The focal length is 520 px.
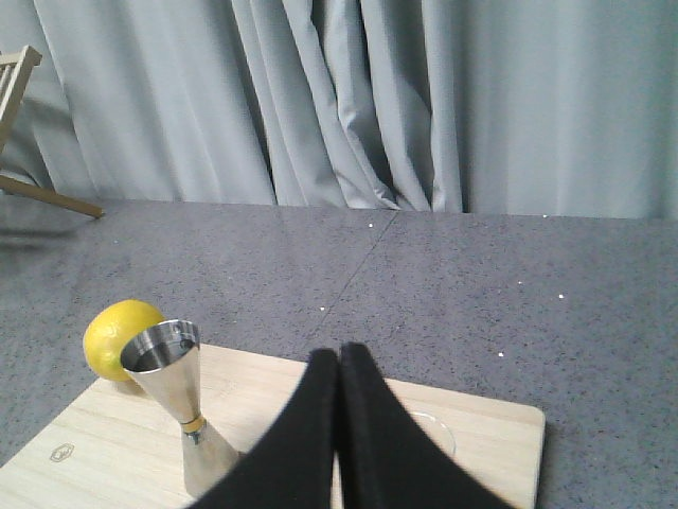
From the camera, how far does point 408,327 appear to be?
0.494 m

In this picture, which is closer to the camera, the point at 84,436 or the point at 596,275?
the point at 84,436

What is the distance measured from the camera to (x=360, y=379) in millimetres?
96

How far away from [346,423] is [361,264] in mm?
518

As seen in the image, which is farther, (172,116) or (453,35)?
(172,116)

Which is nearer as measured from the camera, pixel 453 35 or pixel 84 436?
pixel 84 436

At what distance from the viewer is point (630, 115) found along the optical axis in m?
0.546

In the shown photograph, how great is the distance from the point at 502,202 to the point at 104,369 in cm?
50.3

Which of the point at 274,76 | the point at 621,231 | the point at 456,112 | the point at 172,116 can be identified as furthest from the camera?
the point at 172,116

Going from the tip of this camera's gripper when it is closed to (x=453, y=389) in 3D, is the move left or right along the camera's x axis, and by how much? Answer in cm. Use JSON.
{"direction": "right", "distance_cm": 8.8}

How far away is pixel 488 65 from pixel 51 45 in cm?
65.0

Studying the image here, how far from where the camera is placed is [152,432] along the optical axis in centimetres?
40.5

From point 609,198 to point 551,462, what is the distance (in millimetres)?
358

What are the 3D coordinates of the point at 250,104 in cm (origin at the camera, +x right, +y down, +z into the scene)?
(-13.5, -20.2, 75.6)

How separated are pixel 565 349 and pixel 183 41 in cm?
61.1

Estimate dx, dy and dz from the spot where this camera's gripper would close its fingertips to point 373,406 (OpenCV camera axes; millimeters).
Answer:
(4, -5, -31)

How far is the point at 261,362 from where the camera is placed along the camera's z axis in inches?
17.94

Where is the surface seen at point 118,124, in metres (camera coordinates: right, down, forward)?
(-0.362, -0.191, 0.841)

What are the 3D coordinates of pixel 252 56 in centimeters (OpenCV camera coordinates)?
(-11.8, -24.3, 67.8)

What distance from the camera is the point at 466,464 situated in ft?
1.099

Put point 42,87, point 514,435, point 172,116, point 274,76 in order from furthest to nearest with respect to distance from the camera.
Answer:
point 42,87 > point 172,116 > point 274,76 > point 514,435

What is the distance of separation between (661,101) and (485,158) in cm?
19.6

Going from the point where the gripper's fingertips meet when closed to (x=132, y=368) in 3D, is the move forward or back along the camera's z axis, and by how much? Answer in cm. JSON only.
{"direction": "forward", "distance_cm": 19.1}

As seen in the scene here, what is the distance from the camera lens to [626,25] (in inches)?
19.99

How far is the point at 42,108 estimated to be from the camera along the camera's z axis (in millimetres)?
890

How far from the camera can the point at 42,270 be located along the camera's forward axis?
735mm

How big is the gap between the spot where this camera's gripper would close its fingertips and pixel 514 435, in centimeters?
27.5
